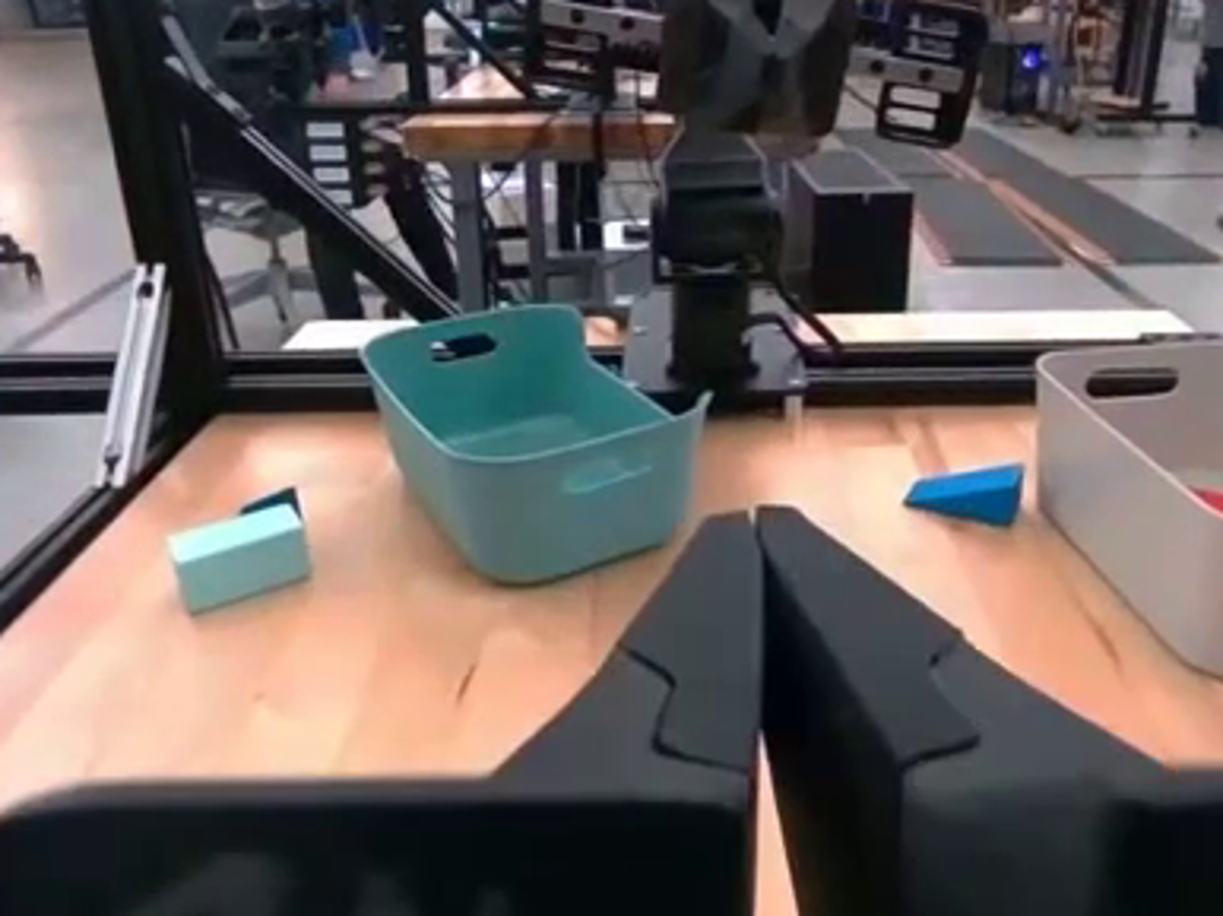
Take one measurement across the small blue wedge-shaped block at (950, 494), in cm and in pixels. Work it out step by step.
Actual size: about 5.8 cm
Edges: (910, 494), (1018, 494)
Size in the image = 1018 - 910 = 108 px
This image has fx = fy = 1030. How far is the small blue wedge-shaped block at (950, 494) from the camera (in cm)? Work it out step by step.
Distance from the camera = focal length * actual size / size in the image = 1030 * 5.8 / 108 = 55.3 cm
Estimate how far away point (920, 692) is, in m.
0.066
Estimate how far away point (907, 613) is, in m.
0.078
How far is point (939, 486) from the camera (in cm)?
58.0
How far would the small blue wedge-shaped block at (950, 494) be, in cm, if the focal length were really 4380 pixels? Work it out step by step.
Distance from the camera = focal length * actual size / size in the image = 4380 * 5.8 / 108 = 235.2 cm
